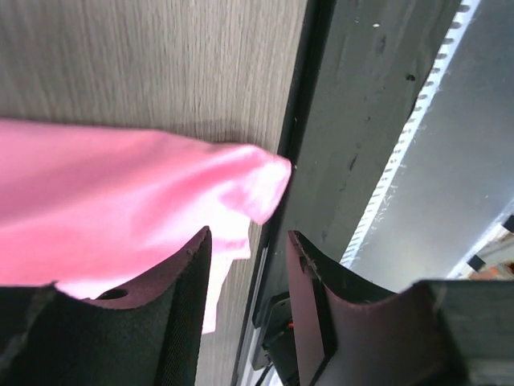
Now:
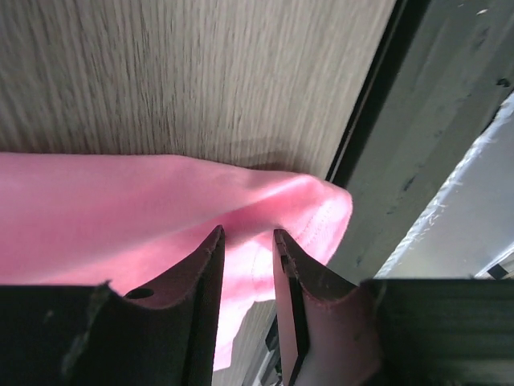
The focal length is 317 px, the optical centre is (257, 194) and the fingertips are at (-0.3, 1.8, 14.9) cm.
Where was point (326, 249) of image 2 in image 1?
[270, 202]
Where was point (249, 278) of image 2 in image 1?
[221, 239]
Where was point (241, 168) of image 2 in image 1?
[204, 142]
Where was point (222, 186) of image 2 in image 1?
[189, 154]
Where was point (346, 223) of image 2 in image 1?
[286, 182]
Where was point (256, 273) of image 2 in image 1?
[227, 236]
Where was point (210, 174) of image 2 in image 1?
[180, 145]
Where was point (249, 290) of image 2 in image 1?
[220, 248]
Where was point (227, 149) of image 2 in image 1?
[193, 128]
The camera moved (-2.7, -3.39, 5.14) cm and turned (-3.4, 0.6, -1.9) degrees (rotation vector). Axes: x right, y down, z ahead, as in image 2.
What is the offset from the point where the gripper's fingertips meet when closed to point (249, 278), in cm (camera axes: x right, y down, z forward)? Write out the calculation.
Same point in image 1: (221, 239)
Lens distortion: small
Corrected for the turn = (221, 239) rotated by (3.4, -0.6, 1.9) degrees = (217, 219)
Disparity in y = 219 - 278 = -59 px
Pixels from centre = 219 - 194 = 25 px
Depth = (focal length * move down - pixels from centre * move ahead) / disparity = (317 * (-3.39) - 25 * 5.14) / (-59) = (-1074.63 - 128.5) / (-59) = -1203.13 / (-59) = 20.4 cm
Right of the camera = (x - centre x) * depth / focal length = (249 - 257) * 20.4 / 317 = -0.5 cm
Down from the camera = (y - centre y) * depth / focal length = (278 - 194) * 20.4 / 317 = 5.4 cm
From the fingertips = (right, down, depth) - fingertips = (-0.5, 5.4, 20.4) - (-0.3, 1.8, 14.9) = (-0.2, 3.6, 5.5) cm
Would the fingertips close on that exact spot? no
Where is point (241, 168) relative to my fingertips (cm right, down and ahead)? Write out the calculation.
Same point in image 1: (204, 142)
Lens distortion: small
Corrected for the turn = (204, 142) rotated by (3.4, -0.6, 1.9) degrees = (202, 121)
Disparity in y = 121 - 168 = -47 px
Pixels from centre = 121 - 194 = -73 px
Depth = (focal length * move down - pixels from centre * move ahead) / disparity = (317 * (-3.39) - (-73) * 5.14) / (-47) = (-1074.63 - (-375.22)) / (-47) = -699.41 / (-47) = 14.9 cm
Right of the camera = (x - centre x) * depth / focal length = (241 - 257) * 14.9 / 317 = -0.8 cm
Down from the camera = (y - centre y) * depth / focal length = (168 - 194) * 14.9 / 317 = -1.2 cm
From the fingertips = (right, down, depth) - fingertips = (-0.8, -1.2, 14.9) - (-0.3, 1.8, 14.9) = (-0.5, -3.0, 0.0) cm
Would the fingertips close on that exact spot? no
